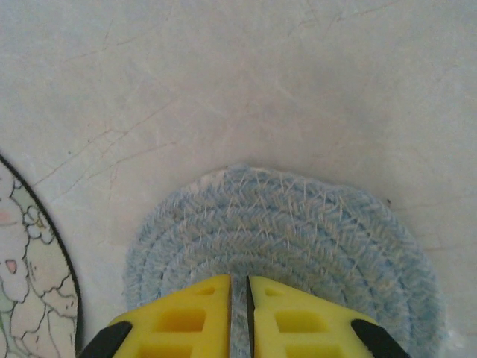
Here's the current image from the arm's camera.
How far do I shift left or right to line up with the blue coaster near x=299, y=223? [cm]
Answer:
Seen from the wrist camera, the blue coaster near x=299, y=223 is offset from the fingertips by 1.8 centimeters to the right.
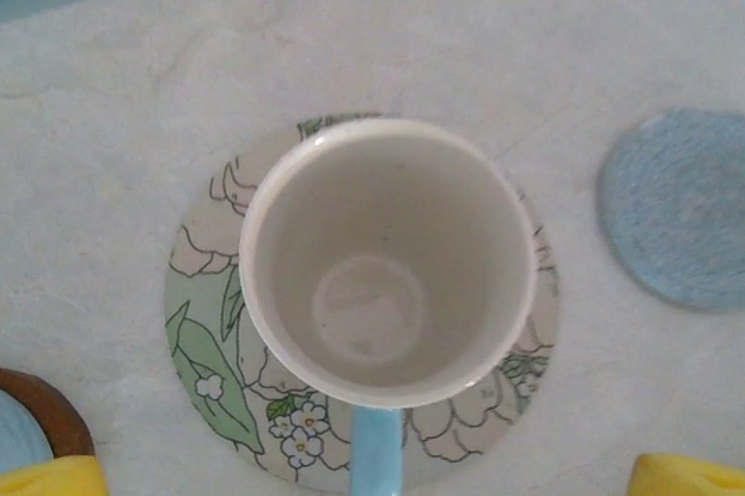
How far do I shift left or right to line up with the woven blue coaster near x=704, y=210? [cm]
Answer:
Seen from the wrist camera, the woven blue coaster near x=704, y=210 is offset from the fingertips by 17.0 centimeters to the right.
